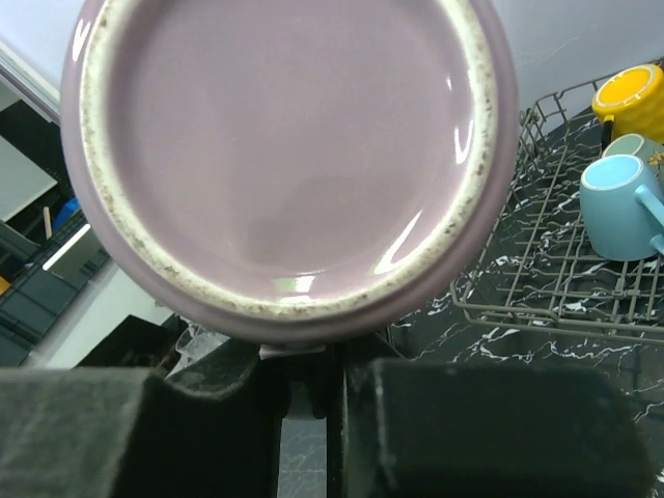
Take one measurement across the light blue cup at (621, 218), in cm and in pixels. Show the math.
True size ≈ 12.2 cm
Endpoints: (621, 155), (621, 260)
Size in the image = 260 - 155 = 105 px
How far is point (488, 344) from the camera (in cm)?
53.2
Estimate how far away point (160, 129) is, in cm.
7.5
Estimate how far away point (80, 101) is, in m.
0.068
